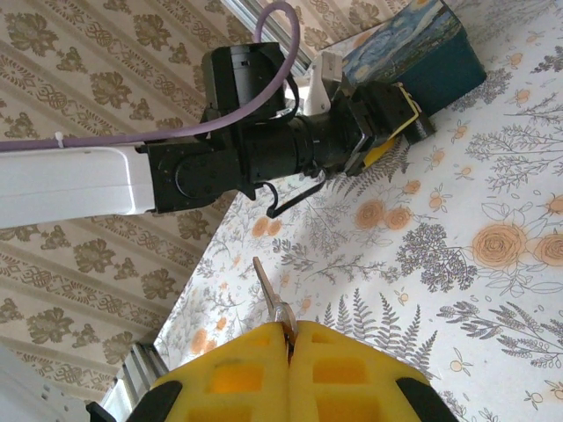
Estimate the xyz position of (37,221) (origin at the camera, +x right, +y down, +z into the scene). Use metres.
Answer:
(-0.181, 0.008, 0.249)

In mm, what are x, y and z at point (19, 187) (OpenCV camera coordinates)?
(-185, -16, 237)

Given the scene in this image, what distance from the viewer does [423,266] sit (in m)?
0.323

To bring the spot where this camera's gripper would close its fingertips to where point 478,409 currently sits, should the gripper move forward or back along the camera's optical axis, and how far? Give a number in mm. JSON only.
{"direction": "forward", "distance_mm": 145}

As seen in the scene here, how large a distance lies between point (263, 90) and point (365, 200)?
0.661 feet

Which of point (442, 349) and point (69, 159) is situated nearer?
point (69, 159)

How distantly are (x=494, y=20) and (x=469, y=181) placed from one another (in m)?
0.238

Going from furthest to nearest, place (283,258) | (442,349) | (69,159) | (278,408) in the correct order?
(283,258), (442,349), (69,159), (278,408)

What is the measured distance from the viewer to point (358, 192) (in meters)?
0.442

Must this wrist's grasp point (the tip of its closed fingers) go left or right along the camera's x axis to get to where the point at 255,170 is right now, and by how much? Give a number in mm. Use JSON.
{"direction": "left", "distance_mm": 27}

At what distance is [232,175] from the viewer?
0.966ft

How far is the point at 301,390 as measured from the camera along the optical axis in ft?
0.201

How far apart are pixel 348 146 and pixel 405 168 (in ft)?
0.325

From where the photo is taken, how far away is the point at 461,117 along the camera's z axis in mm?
381

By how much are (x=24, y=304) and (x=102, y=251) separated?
14.8 cm

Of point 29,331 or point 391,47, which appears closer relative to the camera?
point 391,47

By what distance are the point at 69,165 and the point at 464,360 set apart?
0.328 m

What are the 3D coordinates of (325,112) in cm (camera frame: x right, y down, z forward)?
(4.3, -10.2, 35.8)

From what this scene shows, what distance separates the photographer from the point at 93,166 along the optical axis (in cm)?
25.4

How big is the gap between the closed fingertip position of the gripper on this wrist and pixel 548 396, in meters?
0.222

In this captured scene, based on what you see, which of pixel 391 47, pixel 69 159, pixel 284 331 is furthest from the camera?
pixel 391 47

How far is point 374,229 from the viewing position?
1.286 ft

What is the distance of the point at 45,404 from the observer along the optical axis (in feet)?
1.006

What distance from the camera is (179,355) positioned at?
1.805 feet

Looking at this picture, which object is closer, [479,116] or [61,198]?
[61,198]

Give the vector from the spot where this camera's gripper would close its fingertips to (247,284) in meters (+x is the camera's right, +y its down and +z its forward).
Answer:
(-0.056, 0.075, 0.422)

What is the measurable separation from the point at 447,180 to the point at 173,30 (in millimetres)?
608
